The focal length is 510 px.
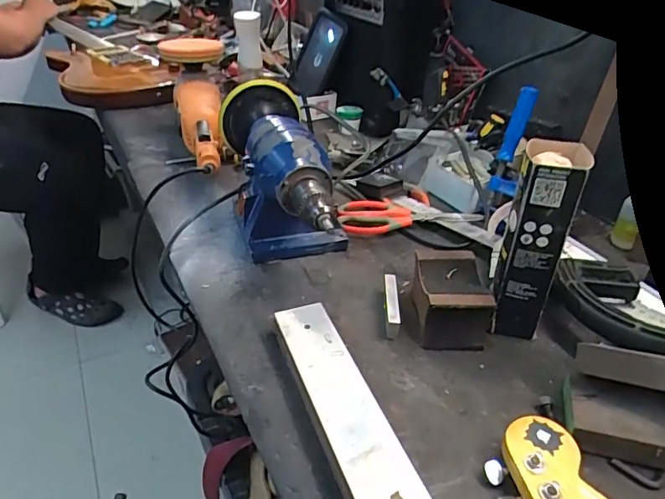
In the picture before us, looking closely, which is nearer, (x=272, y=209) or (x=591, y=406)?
(x=591, y=406)

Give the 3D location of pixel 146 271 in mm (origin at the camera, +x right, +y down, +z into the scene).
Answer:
(-644, 77, 1751)

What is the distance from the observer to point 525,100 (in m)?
0.690

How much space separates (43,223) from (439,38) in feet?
3.948

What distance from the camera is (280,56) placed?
4.629 ft

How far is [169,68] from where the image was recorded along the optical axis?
3.873ft

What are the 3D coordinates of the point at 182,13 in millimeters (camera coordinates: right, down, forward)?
(-591, -927, 1994)

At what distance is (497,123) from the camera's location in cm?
83.9

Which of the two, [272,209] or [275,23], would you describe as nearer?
[272,209]

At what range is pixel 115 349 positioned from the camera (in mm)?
1529

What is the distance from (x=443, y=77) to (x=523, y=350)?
1.775 feet

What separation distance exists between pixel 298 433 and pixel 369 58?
2.578 ft

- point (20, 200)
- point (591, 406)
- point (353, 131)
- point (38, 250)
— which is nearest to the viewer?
point (591, 406)

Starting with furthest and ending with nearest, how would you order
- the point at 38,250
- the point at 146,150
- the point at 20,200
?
1. the point at 38,250
2. the point at 20,200
3. the point at 146,150

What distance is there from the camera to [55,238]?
1501 mm

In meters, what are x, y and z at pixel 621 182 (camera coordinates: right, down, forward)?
(0.407, -0.095, 0.715)

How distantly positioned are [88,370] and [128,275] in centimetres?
38.9

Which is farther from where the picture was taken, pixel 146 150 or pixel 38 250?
pixel 38 250

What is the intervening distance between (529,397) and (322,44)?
88.9cm

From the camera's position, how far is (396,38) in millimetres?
973

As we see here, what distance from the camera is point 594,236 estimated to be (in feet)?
2.316

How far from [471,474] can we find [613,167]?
49.7 centimetres

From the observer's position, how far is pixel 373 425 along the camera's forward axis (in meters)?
0.404
